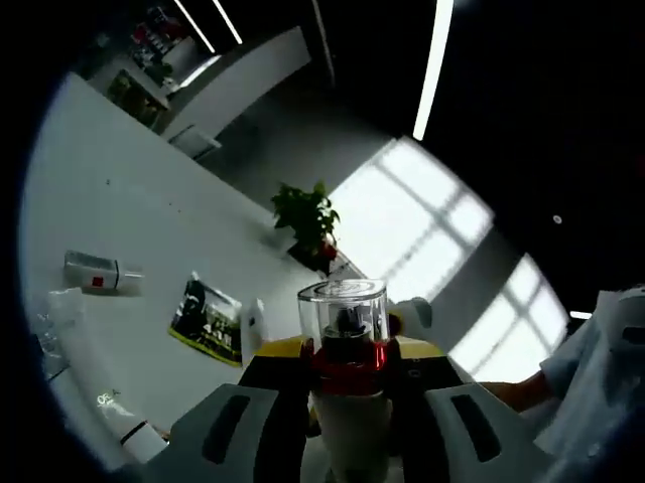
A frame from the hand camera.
Between the surface at (339,159) and the surface at (389,312), the more distant from the lens is the surface at (339,159).
The distance of the surface at (339,159) from the surface at (469,314) is about 242 cm.
The estimated distance from the surface at (253,319) to the surface at (444,236) is 236 cm.
Checking the surface at (253,319) against the surface at (444,236), the one with less depth is the surface at (253,319).
